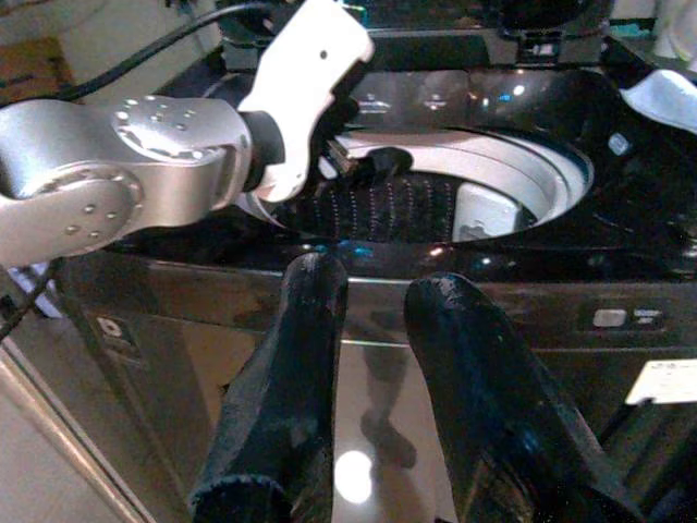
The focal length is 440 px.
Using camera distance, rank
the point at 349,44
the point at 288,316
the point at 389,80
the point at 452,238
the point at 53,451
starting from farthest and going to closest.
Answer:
1. the point at 452,238
2. the point at 389,80
3. the point at 53,451
4. the point at 349,44
5. the point at 288,316

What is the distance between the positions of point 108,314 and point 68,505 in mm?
284

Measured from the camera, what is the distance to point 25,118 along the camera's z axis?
176mm

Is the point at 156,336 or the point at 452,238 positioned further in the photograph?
the point at 452,238

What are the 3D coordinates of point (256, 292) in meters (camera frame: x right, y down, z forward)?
(-0.063, 0.026, 0.313)

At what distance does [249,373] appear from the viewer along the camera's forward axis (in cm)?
7.0

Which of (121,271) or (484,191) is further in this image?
(484,191)

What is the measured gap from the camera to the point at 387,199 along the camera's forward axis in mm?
833

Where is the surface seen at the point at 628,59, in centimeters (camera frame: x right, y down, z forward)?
(30.8, -21.4, 47.6)

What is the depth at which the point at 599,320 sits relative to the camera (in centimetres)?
28.1

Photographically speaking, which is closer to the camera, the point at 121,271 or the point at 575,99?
the point at 121,271

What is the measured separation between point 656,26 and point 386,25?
25.75 inches

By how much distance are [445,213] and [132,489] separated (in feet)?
2.091

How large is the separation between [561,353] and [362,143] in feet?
1.666

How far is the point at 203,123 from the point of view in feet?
0.717

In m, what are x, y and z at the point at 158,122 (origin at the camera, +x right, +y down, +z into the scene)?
(-0.088, -0.063, 0.207)

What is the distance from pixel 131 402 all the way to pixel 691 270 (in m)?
0.503

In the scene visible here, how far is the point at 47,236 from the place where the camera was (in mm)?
176

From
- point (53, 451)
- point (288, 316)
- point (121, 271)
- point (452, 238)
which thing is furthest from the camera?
point (452, 238)

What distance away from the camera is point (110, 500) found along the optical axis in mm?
558

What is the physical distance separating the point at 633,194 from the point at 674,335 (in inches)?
5.59

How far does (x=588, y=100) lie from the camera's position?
49.9 cm

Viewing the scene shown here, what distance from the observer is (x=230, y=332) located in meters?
0.351
